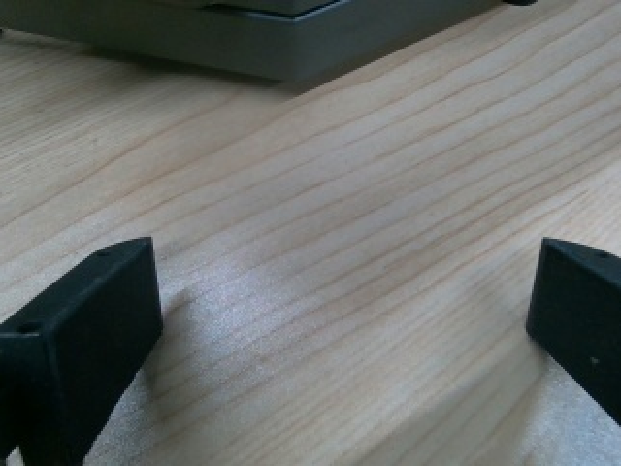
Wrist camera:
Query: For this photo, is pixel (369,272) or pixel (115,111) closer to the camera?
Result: pixel (369,272)
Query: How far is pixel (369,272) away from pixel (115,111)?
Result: roughly 0.092 m
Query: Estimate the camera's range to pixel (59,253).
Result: roughly 0.107 m
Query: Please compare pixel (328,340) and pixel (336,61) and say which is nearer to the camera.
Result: pixel (328,340)
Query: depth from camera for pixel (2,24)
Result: roughly 0.130 m
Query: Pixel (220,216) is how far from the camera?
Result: roughly 0.113 m
